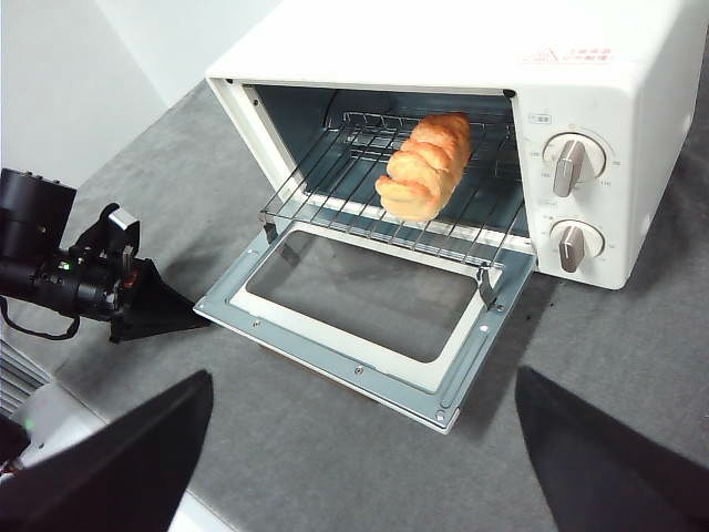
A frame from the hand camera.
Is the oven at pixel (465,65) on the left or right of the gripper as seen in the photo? right
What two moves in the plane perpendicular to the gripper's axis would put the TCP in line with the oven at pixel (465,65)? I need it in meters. right by 0.064 m; up by 0.075 m
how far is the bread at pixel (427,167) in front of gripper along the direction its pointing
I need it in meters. ~0.294 m
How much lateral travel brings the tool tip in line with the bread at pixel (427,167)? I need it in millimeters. right by 50 mm
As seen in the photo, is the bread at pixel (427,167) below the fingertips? no
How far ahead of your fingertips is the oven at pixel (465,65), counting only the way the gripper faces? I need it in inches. ~9.4 in
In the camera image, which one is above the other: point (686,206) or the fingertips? point (686,206)
